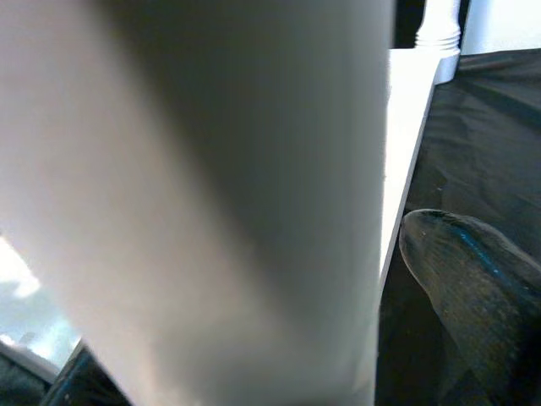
**i need the depth for the point at (485, 261)
(a) 2.5 inches
(b) 4.4 inches
(c) 7.8 inches**
(a)

**Quick one: depth of the point at (301, 334)?
(a) 3.2 inches
(b) 4.5 inches
(c) 2.2 inches
(d) 6.3 inches**
(c)

**Based on this photo, what's the distance between the point at (300, 94) and the point at (166, 203)?
(a) 1.3 inches
(b) 0.9 inches**
(b)

**What is the Euclidean distance between the point at (101, 18) and the point at (443, 261)?
(a) 2.9 inches
(b) 4.1 inches
(c) 5.8 inches
(d) 2.0 inches**
(a)

**Estimate how far the point at (301, 334) lies from the point at (485, 261) in the physical scene.
(a) 0.8 inches
(b) 1.5 inches**
(b)

